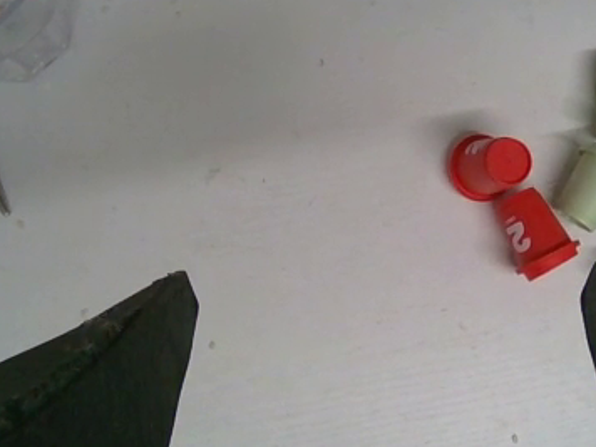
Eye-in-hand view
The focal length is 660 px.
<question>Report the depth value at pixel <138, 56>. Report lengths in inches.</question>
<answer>Roughly 13.7 in from the viewpoint.</answer>
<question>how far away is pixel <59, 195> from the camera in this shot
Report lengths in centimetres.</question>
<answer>That's 34.4 cm.</answer>
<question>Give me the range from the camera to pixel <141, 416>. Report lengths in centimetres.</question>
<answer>Roughly 12.0 cm.</answer>
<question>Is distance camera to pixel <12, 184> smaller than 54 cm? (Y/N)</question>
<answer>Y</answer>
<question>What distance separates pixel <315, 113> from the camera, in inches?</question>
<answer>Estimated at 14.0 in.</answer>
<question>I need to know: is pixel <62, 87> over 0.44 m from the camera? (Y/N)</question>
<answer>N</answer>
